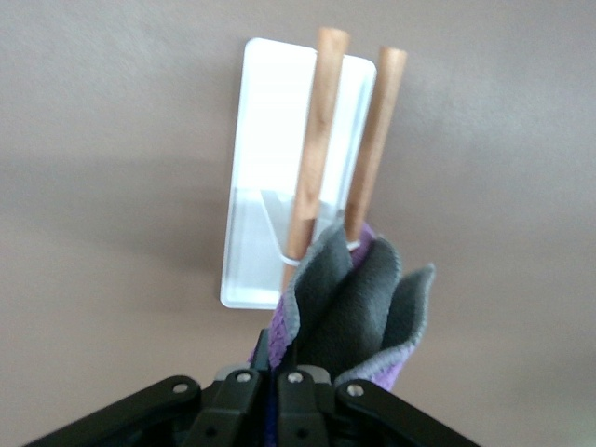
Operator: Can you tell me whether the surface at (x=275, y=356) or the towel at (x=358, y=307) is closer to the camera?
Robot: surface at (x=275, y=356)
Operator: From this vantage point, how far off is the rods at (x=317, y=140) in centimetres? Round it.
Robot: 18
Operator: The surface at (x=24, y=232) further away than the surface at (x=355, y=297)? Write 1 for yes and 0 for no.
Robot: 1
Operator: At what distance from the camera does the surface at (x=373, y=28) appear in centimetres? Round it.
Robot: 28
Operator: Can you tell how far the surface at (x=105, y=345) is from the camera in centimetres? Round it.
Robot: 35
